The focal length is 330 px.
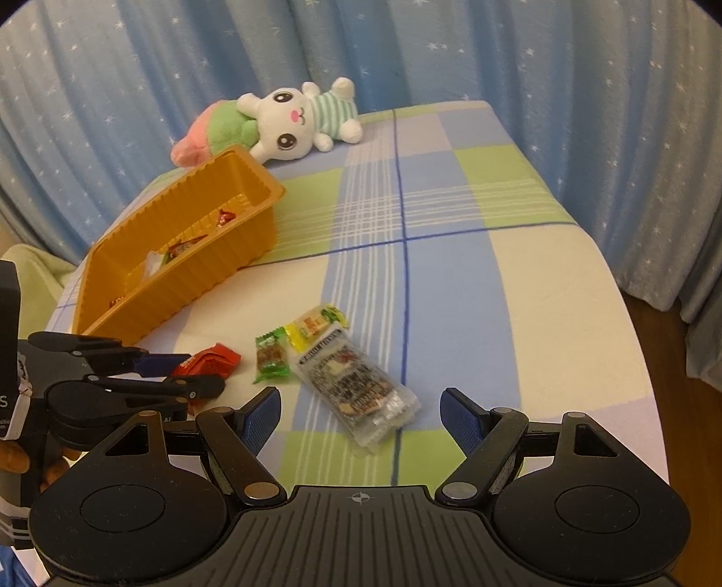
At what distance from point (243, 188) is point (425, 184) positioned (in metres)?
0.25

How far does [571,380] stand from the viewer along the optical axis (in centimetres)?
18.2

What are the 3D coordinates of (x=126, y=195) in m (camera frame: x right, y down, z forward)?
(-0.736, -0.368, 0.829)

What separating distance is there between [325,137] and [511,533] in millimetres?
531

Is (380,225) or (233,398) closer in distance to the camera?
(233,398)

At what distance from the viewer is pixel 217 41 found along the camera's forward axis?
0.54 m

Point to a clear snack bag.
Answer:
(357, 389)

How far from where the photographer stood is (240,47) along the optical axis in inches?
22.24

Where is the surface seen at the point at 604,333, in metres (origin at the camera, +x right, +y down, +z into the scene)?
(0.171, 0.015, 0.192)

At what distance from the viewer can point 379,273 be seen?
28.6cm

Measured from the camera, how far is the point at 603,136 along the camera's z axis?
0.53 meters

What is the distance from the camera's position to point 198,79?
0.58m

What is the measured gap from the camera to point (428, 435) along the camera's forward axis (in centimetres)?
18.9

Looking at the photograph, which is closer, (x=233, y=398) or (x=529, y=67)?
(x=233, y=398)

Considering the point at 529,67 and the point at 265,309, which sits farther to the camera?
the point at 529,67

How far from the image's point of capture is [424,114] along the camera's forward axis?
50.2cm

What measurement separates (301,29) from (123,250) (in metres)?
0.52

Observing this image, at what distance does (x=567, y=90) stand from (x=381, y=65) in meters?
0.42
